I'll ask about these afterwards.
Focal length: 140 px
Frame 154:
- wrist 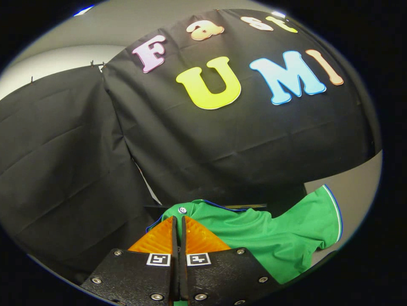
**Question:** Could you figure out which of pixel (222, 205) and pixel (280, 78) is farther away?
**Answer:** pixel (222, 205)

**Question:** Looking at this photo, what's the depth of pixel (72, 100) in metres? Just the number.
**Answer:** 0.517

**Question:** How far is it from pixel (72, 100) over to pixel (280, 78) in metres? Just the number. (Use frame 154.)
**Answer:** 1.220

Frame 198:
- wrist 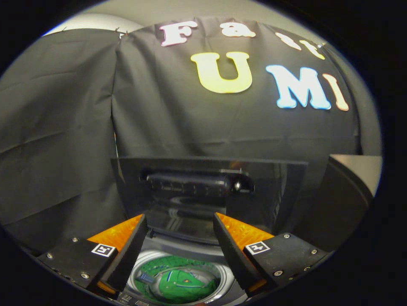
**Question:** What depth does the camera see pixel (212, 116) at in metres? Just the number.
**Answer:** 0.657

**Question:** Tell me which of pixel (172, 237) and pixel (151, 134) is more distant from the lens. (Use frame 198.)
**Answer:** pixel (151, 134)

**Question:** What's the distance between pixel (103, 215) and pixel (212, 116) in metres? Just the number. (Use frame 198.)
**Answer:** 0.836

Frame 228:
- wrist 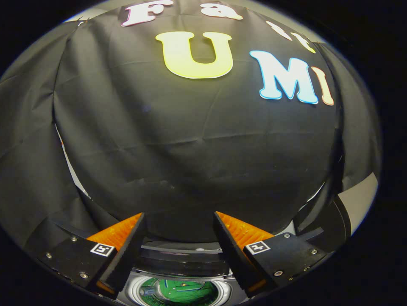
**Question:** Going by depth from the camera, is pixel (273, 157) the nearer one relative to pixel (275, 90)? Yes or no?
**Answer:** no

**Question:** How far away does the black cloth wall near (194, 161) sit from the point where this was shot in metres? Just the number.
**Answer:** 0.571

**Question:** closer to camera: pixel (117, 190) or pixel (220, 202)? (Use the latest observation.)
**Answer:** pixel (117, 190)

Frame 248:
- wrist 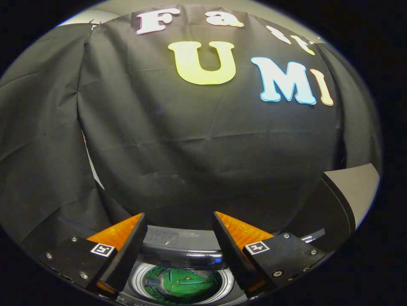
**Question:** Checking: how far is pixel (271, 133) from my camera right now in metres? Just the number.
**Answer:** 0.651

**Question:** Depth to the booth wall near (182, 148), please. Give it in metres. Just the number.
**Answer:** 0.621

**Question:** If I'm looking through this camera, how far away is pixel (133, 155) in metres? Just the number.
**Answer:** 0.577

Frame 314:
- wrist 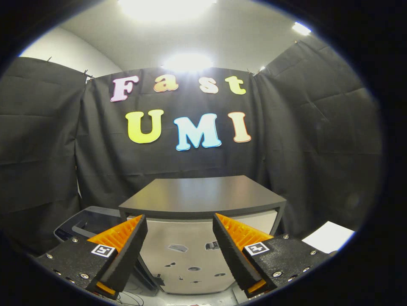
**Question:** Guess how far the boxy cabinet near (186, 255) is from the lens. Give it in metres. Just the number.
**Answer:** 0.270

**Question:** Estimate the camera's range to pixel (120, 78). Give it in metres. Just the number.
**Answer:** 1.011

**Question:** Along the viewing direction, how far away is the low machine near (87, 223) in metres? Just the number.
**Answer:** 0.443

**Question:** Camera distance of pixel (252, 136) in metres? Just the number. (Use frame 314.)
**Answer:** 1.111

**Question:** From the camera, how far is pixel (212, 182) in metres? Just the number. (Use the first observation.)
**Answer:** 0.806

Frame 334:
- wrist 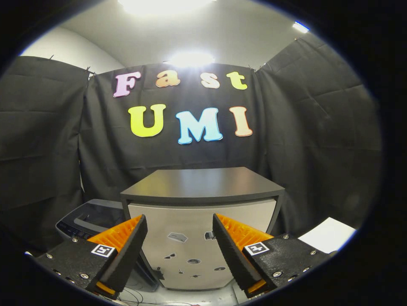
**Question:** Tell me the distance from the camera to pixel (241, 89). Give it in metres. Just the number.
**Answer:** 1.144

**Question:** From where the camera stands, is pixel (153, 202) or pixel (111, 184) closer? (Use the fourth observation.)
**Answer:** pixel (111, 184)

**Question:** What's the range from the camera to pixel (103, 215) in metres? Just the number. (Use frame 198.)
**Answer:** 0.534

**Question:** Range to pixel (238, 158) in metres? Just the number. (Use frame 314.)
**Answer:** 1.084

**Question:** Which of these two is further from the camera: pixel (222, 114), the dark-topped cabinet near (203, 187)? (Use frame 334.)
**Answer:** pixel (222, 114)

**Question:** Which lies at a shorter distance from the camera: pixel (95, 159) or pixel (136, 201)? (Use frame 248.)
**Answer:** pixel (95, 159)

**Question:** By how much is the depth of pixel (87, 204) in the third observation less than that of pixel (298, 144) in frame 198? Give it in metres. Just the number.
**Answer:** 0.175

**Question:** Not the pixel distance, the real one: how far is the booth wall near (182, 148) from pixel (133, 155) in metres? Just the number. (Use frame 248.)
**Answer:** 0.231

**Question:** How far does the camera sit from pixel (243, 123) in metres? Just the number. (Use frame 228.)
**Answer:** 0.560

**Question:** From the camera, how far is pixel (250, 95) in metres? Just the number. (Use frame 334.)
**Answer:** 1.127

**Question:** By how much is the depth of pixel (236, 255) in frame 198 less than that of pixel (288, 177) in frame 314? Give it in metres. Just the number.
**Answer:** 0.826

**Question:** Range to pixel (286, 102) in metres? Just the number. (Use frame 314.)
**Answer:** 0.875

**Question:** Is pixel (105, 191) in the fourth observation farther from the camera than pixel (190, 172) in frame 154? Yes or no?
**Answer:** no

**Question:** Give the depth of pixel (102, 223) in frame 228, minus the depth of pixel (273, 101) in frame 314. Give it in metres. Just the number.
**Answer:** -0.513

